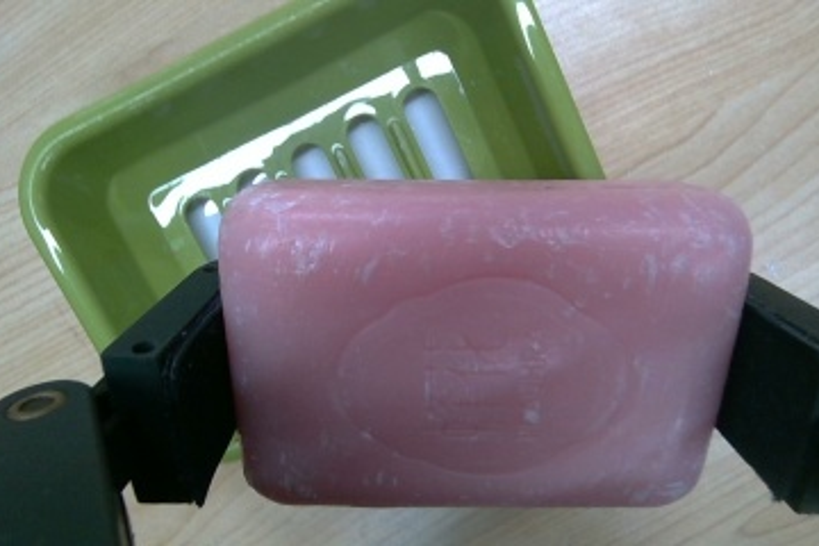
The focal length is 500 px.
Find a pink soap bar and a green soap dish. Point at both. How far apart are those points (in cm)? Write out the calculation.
Pink soap bar: at (483, 324), depth ≈ 6.4 cm
Green soap dish: at (328, 67), depth ≈ 12.9 cm
Offset across the image ≈ 6.8 cm
Depth offset = 12.9 − 6.4 = 6.5 cm
Total distance = √(offset across the image² + depth offset²) = √(6.8² + 6.5²) = 9.4 cm
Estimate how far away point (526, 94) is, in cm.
11.6
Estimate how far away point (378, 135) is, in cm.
13.6
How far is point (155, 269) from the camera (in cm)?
13.9
